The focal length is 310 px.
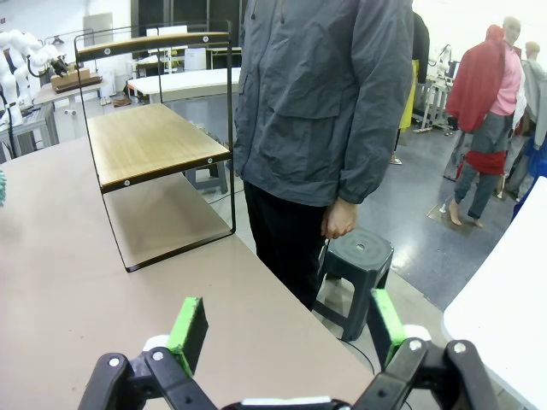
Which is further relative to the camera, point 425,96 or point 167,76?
point 425,96

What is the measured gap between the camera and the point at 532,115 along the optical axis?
6.725ft

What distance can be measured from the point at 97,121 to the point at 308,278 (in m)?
0.705

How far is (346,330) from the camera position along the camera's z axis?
1.275m

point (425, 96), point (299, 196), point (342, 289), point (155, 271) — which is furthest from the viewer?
point (425, 96)

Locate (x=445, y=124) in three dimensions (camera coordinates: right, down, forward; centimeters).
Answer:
(288.8, -147.9, 448.2)

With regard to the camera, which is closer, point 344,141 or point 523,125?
point 344,141

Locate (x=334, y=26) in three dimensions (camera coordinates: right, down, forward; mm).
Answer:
(110, -337, 483)

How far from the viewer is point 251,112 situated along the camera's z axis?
27.78 inches

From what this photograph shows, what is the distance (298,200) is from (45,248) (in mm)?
549

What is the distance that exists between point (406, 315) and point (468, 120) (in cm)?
138.5

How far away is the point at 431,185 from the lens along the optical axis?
2727 millimetres

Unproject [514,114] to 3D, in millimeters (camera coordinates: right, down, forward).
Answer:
(1688, -682, 1605)

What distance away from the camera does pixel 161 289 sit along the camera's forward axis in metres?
0.441

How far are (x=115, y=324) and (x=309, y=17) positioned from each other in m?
0.615

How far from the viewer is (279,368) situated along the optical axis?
1.139 ft

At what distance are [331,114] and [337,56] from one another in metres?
0.114

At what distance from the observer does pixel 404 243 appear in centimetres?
196.9

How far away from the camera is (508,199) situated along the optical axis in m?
2.652

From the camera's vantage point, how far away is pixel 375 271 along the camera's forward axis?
3.791 feet

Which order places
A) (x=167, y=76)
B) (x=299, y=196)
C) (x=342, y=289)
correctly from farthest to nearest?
(x=167, y=76) > (x=342, y=289) > (x=299, y=196)

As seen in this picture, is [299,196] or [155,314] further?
[299,196]

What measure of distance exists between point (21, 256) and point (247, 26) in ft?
2.341
